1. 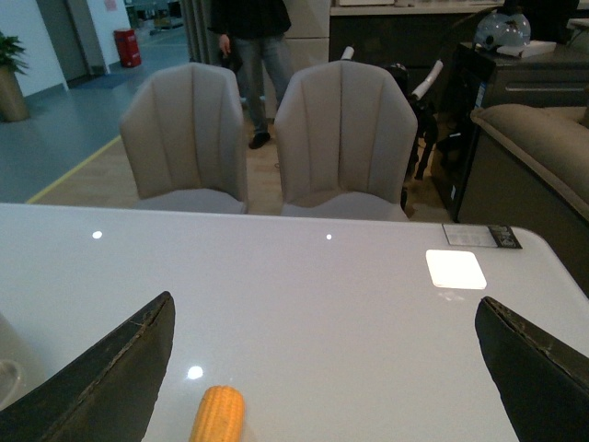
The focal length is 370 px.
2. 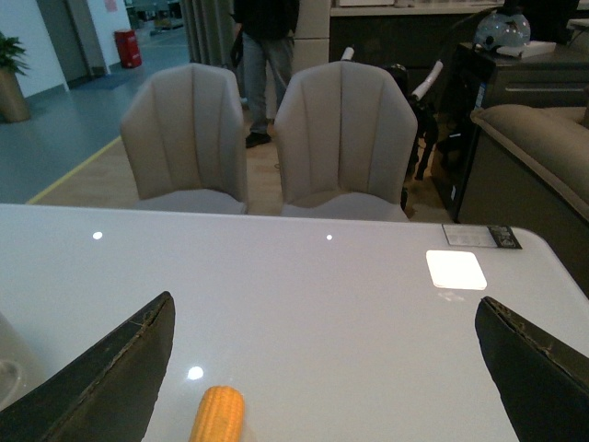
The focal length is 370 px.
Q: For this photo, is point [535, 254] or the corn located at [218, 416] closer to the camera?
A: the corn located at [218, 416]
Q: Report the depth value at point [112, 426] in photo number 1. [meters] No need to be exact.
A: approximately 0.07 m
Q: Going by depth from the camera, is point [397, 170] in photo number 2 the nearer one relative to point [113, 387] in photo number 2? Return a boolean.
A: false
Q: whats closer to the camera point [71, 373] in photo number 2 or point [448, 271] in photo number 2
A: point [71, 373] in photo number 2
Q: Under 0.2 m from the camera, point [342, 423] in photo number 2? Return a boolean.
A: false
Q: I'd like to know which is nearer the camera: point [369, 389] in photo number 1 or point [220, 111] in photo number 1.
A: point [369, 389] in photo number 1
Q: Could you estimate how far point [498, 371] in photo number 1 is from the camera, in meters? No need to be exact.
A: approximately 0.09 m
